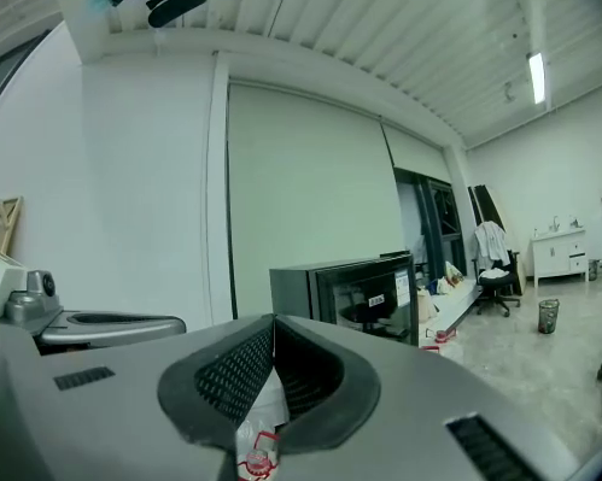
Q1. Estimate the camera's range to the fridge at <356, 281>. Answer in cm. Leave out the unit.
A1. 46.9

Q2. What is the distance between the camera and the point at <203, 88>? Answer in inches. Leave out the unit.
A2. 34.6

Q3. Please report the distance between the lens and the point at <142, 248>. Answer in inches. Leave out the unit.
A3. 27.2

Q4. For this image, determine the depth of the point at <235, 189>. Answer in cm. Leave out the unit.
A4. 106.5

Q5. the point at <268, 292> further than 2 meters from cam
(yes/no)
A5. no

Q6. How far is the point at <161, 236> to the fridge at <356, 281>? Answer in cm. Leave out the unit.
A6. 87.6

